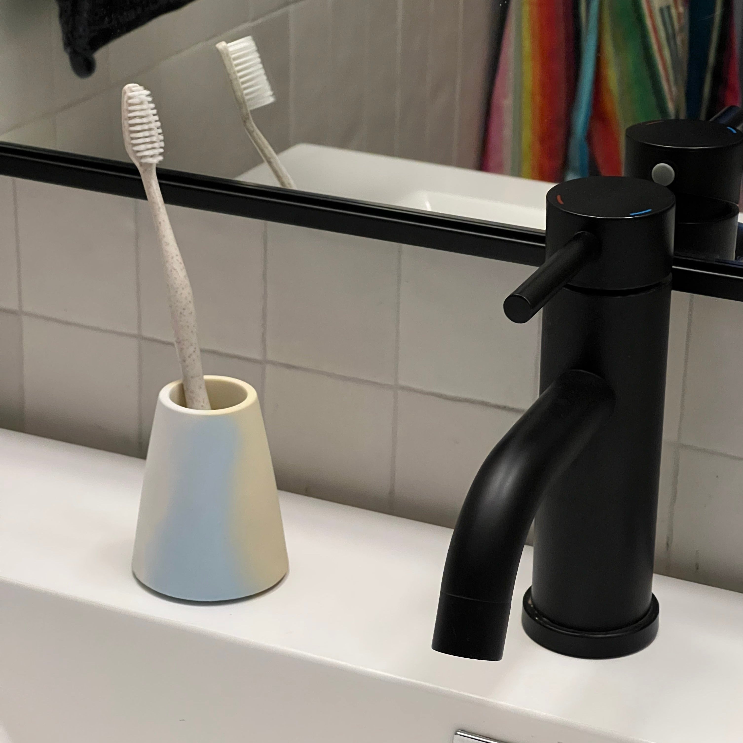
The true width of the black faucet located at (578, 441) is 6 centimetres.
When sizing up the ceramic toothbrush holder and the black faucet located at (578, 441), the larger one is the black faucet.
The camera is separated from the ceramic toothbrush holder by 71 centimetres.
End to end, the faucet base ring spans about 5 centimetres.
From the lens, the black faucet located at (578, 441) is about 63 centimetres away.
